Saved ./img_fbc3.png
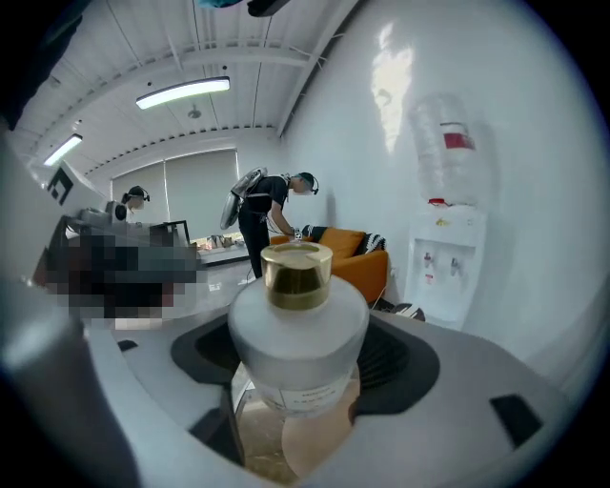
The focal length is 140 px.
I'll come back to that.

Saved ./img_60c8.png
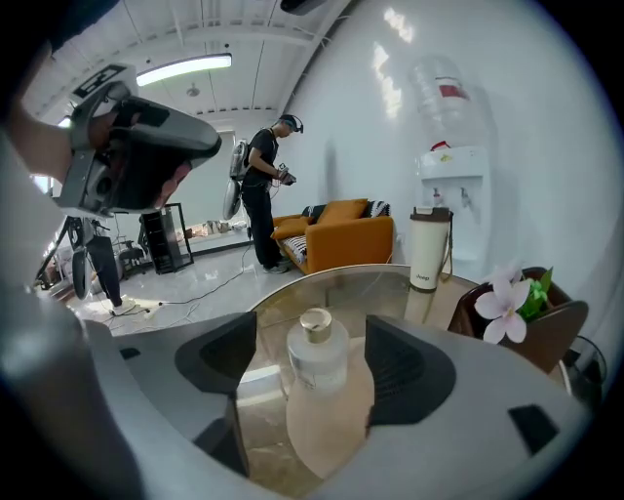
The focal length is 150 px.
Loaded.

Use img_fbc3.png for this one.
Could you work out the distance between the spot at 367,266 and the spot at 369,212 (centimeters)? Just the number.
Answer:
46.7
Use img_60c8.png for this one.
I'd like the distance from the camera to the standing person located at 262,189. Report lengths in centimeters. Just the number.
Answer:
137.1
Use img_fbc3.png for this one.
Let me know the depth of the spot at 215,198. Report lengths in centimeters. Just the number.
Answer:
274.7
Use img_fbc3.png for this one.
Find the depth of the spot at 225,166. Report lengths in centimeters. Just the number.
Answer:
272.3
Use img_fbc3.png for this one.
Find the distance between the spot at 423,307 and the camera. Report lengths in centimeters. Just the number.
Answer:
49.7
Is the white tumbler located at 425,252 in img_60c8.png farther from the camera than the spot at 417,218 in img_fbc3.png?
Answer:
No
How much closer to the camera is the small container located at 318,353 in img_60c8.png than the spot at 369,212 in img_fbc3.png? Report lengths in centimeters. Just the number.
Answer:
102.0
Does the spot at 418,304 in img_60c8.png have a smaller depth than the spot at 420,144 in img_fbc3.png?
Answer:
Yes
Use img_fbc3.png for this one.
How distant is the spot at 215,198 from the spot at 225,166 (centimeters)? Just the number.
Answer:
75.2
